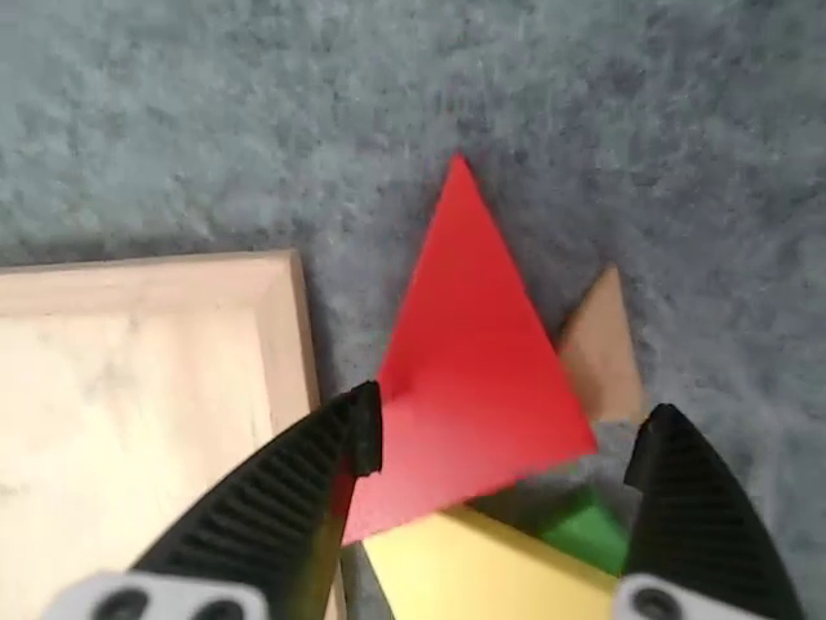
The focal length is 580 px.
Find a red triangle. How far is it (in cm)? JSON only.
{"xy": [480, 403], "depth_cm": 13.0}
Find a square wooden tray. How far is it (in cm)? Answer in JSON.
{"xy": [150, 371], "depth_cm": 14.6}
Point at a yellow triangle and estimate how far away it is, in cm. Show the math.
Position in the image: (454, 565)
Endpoints: (372, 563), (584, 563)
Size in pixels = 584 − 372 = 212 px
Physical size ≈ 5.2 cm
Distance = focal length × physical size / size in pixels = 580 × 5.2 / 212 = 14.2 cm
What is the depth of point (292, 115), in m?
0.130
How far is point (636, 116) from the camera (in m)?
0.127
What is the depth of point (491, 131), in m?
0.129
